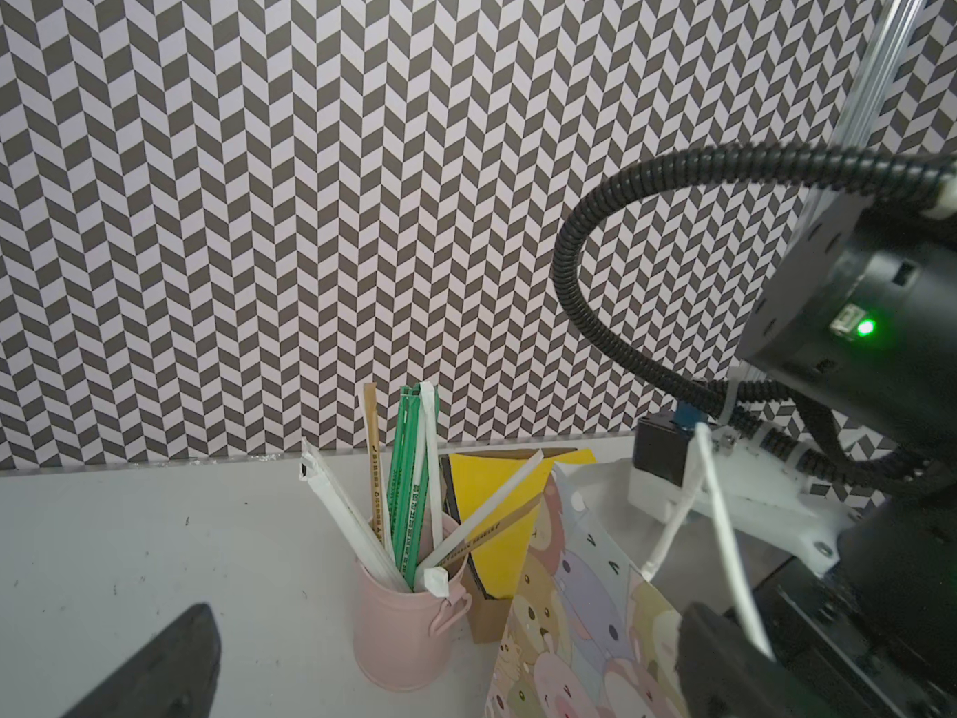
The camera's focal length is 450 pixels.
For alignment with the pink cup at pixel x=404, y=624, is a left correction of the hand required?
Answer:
yes
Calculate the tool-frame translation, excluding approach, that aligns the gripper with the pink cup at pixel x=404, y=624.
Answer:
2.4 cm left and 25.1 cm down
